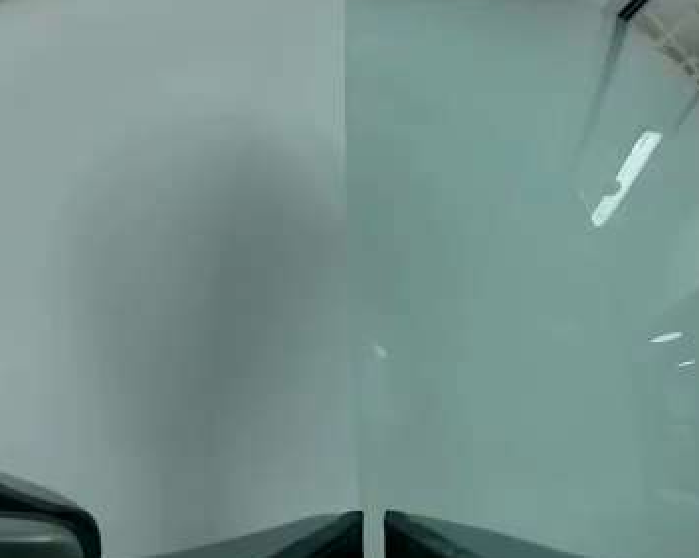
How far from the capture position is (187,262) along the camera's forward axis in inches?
8.38

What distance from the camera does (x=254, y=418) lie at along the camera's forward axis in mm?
177

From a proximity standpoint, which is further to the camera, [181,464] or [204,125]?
[204,125]

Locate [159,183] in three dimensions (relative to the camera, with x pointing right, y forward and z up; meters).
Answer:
(-0.154, 0.232, 0.085)

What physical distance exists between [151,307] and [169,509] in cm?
13.2

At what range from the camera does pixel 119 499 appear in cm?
12.5

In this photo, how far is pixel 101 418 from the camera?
5.73 inches

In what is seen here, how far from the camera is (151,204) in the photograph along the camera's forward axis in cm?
22.2

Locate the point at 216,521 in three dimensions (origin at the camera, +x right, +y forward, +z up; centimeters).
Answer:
(-8.7, 13.8, -14.3)

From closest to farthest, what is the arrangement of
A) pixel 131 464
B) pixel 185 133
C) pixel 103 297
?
1. pixel 131 464
2. pixel 103 297
3. pixel 185 133

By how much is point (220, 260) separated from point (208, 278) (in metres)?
0.017

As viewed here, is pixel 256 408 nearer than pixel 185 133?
Yes

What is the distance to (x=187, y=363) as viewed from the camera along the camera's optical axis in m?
0.180

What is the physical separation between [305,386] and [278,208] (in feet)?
0.490

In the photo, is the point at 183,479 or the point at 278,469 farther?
the point at 278,469

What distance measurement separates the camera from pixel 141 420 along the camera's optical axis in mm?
154

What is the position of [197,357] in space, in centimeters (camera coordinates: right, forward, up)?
(-10.1, 18.3, -4.7)

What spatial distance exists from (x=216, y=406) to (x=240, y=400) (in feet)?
0.052

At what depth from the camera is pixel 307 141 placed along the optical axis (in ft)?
1.020

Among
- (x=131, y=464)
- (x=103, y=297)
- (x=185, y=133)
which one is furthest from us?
(x=185, y=133)

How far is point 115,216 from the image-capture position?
204 millimetres

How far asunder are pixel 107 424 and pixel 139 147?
22.1 cm

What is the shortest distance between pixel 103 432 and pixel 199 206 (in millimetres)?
177
